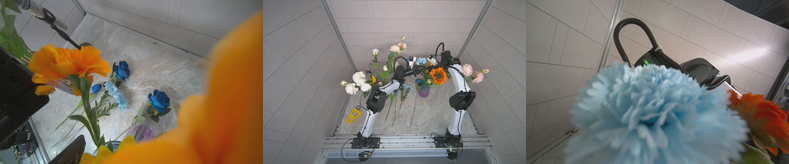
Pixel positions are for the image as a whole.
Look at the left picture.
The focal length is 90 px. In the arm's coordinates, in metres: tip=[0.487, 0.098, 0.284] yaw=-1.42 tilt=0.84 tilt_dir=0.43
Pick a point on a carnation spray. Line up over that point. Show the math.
Carnation spray: pixel (116, 95)
Spot straight below the gripper: (128, 137)
Error right in the picture ≈ -0.118 m
Error up in the picture ≈ 0.101 m
Picture right, in the arm's axes = (cos(yaw), sin(yaw)) = (cos(-1.42), sin(-1.42)) = (0.150, -0.989)
Picture up, in the arm's axes = (-sin(yaw), cos(yaw)) = (0.989, 0.150)
Move = error right · picture right + error up · picture up = -0.118 · (0.150, -0.989) + 0.101 · (0.989, 0.150) = (0.082, 0.132) m
Goal = tip + move = (0.487, 0.098) + (0.082, 0.132) = (0.569, 0.230) m
Length of the move = √(0.082² + 0.132²) = 0.155 m
Lined up to begin with (within 0.02 m)? 0.155 ≥ 0.02, so no
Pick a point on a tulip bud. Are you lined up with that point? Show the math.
Tulip bud: pixel (96, 88)
Spot straight below the gripper: (128, 137)
Error right in the picture ≈ -0.232 m
Error up in the picture ≈ 0.143 m
Picture right, in the arm's axes = (cos(yaw), sin(yaw)) = (cos(-1.42), sin(-1.42)) = (0.150, -0.989)
Picture up, in the arm's axes = (-sin(yaw), cos(yaw)) = (0.989, 0.150)
Move = error right · picture right + error up · picture up = -0.232 · (0.150, -0.989) + 0.143 · (0.989, 0.150) = (0.107, 0.251) m
Goal = tip + move = (0.487, 0.098) + (0.107, 0.251) = (0.594, 0.349) m
Length of the move = √(0.107² + 0.251²) = 0.273 m
Lined up (within 0.02 m)? 0.273 ≥ 0.02, so no
